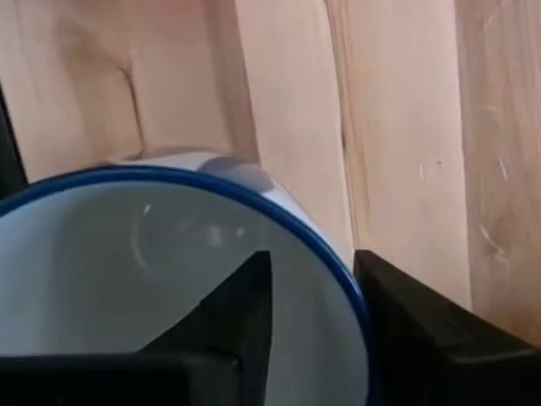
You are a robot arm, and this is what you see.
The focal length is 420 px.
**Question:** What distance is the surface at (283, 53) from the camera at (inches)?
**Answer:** 6.6 in

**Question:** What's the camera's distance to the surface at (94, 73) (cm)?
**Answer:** 16.6 cm

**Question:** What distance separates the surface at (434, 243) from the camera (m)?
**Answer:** 0.192 m

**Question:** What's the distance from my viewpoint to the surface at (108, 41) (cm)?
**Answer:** 16.3 cm

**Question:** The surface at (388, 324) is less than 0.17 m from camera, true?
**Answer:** Yes

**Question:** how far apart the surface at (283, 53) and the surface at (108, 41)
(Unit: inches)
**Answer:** 2.7 in

